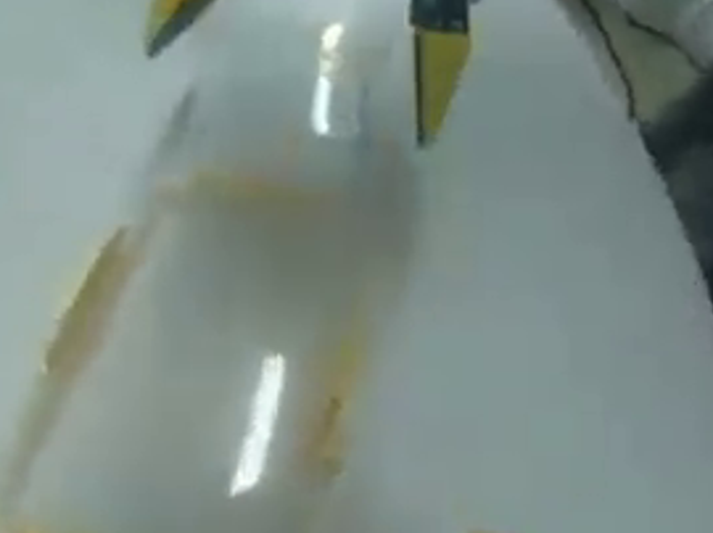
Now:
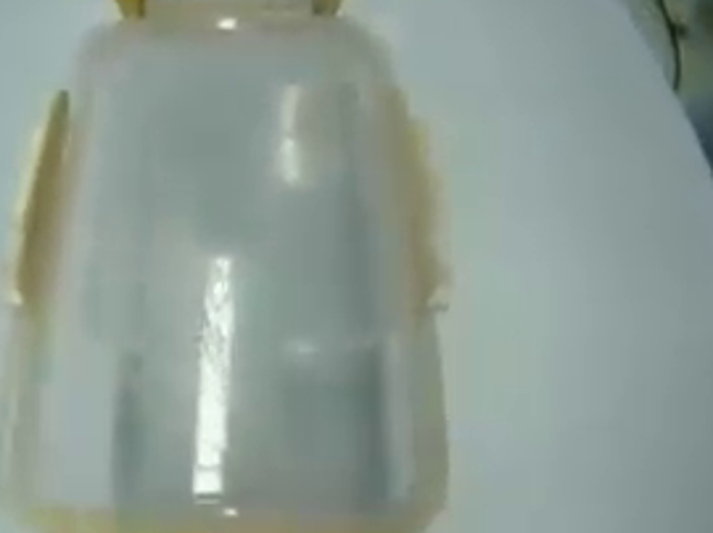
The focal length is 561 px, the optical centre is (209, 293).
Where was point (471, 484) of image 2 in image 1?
[435, 235]
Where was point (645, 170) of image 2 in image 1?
[590, 132]
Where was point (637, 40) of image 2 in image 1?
[600, 78]
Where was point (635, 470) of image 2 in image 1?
[579, 281]
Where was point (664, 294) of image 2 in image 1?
[599, 192]
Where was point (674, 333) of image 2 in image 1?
[609, 216]
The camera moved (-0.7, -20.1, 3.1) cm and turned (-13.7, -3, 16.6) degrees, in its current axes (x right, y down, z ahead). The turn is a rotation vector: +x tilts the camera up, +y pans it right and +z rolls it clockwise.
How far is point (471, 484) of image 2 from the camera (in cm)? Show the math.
In image 1: (435, 235)
Lens distortion: too large to triangulate
Estimated depth ≈ 20.7 cm
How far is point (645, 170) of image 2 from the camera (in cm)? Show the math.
In image 1: (590, 132)
Lens distortion: too large to triangulate
Estimated depth ≈ 24.3 cm
